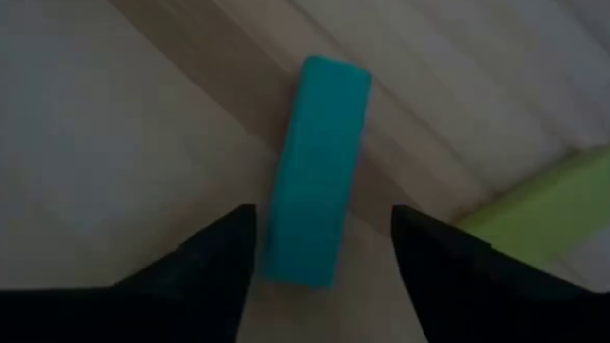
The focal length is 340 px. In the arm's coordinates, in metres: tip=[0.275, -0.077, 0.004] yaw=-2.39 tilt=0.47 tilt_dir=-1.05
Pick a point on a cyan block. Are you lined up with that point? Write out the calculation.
Cyan block: at (316, 168)
Where the gripper would land: (326, 215)
Offset right in the image: about -0.003 m
Offset up in the image: about 0.015 m
Image right, in the arm's axes = (cos(yaw), sin(yaw)) = (cos(-2.39), sin(-2.39)) = (-0.731, -0.683)
Image up, in the arm's axes = (-sin(yaw), cos(yaw)) = (0.683, -0.731)
Move = offset right * image right + offset up * image up = -0.003 * (-0.731, -0.683) + 0.015 * (0.683, -0.731) = (0.012, -0.009) m
Target = tip + move = (0.275, -0.077) + (0.012, -0.009) = (0.287, -0.086) m
Length of the move = sqrt(0.012^2 + (-0.009)^2) = 0.015 m
Lined up (within 0.02 m)? 0.015 < 0.02, so yes
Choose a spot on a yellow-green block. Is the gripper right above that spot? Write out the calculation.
Yellow-green block: at (551, 193)
Where the gripper would land: (326, 215)
Offset right in the image: about 0.087 m
Offset up in the image: about 0.006 m
Image right, in the arm's axes = (cos(yaw), sin(yaw)) = (cos(-2.39), sin(-2.39)) = (-0.731, -0.683)
Image up, in the arm's axes = (-sin(yaw), cos(yaw)) = (0.683, -0.731)
Move = offset right * image right + offset up * image up = 0.087 * (-0.731, -0.683) + 0.006 * (0.683, -0.731) = (-0.059, -0.064) m
Target = tip + move = (0.275, -0.077) + (-0.059, -0.064) = (0.216, -0.141) m
Length of the move = sqrt((-0.059)^2 + (-0.064)^2) = 0.087 m
Lined up (within 0.02 m)? 0.087 >= 0.02, so no
